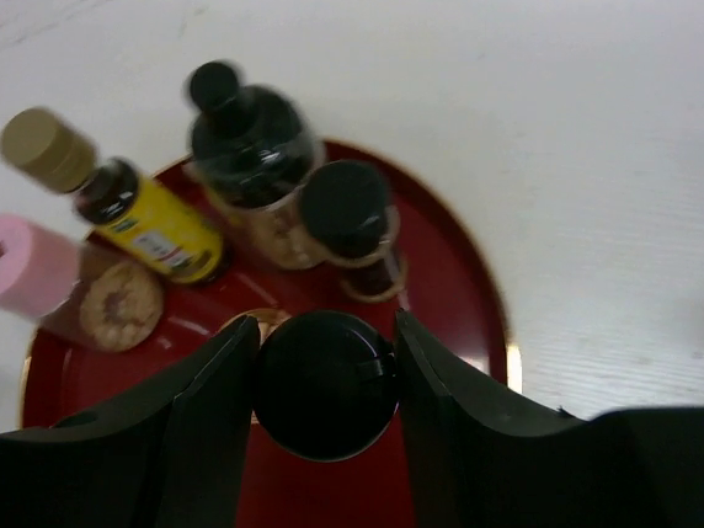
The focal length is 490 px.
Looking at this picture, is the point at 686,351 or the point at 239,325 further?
the point at 686,351

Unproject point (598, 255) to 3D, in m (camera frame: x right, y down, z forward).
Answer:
(0.145, -0.005, 0.286)

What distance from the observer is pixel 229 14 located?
0.41 metres

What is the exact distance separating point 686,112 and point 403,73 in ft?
0.61

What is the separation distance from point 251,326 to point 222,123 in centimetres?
10.6

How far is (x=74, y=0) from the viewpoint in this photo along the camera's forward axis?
45.8 cm

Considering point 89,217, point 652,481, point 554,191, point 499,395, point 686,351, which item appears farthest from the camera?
point 554,191

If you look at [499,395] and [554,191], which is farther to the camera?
[554,191]

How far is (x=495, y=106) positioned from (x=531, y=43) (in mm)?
58

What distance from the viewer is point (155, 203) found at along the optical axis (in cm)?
24.6

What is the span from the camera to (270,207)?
9.26 inches

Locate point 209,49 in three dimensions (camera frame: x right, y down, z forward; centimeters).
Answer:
(-11.9, -17.9, 40.0)

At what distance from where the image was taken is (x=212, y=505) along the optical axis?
0.09 metres

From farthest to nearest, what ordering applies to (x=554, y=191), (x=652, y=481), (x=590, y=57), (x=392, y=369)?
(x=590, y=57), (x=554, y=191), (x=392, y=369), (x=652, y=481)

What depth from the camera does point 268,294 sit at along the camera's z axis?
31.3 centimetres

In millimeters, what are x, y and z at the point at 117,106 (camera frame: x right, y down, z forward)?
(-197, -132, 399)

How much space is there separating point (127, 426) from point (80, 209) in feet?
0.63

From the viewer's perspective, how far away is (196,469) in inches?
3.31

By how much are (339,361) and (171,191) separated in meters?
0.26

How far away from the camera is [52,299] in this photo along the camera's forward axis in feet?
0.80

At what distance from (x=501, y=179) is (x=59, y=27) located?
43.3 cm

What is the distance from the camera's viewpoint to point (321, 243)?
0.699ft

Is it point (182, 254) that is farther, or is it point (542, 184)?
point (542, 184)
